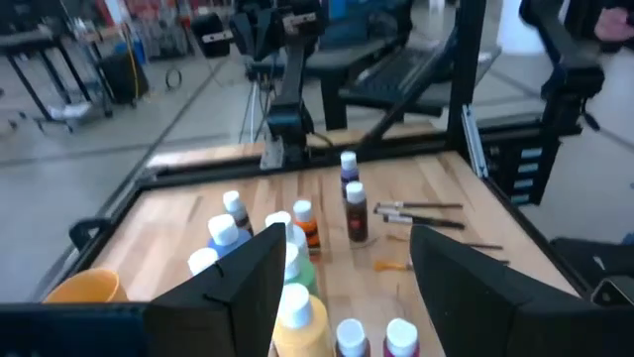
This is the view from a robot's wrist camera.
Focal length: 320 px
<question>Is the spot at pixel (173, 108) located more distant from the camera compared to the spot at pixel (263, 297)?</question>
<answer>Yep.</answer>
<question>Which lies at the greater depth: the spot at pixel (73, 298) or the spot at pixel (307, 29)?</question>
<answer>The spot at pixel (307, 29).</answer>
<question>Which is farther away in this picture, the spot at pixel (434, 269) or the spot at pixel (286, 197)?</question>
<answer>The spot at pixel (286, 197).</answer>
<question>How far into the scene is the spot at pixel (193, 27), counting from the camera? Give it in cm.</question>
<answer>45.4 centimetres.</answer>
<question>So how far is the spot at pixel (263, 297) from the spot at pixel (286, 197)? Give it in cm.</question>
<answer>57.5 centimetres.</answer>
